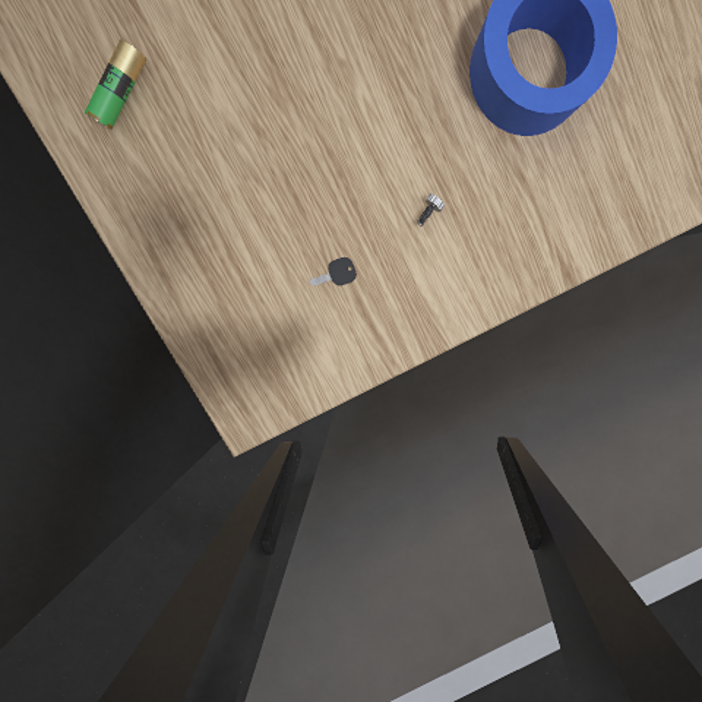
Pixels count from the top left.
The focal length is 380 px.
wrist-cam fingertip alignment to the battery (mm; positive means left and up) = (241, 138)
gripper approach offset of the battery (mm) = 299
the key lateral side relative to the gripper = left
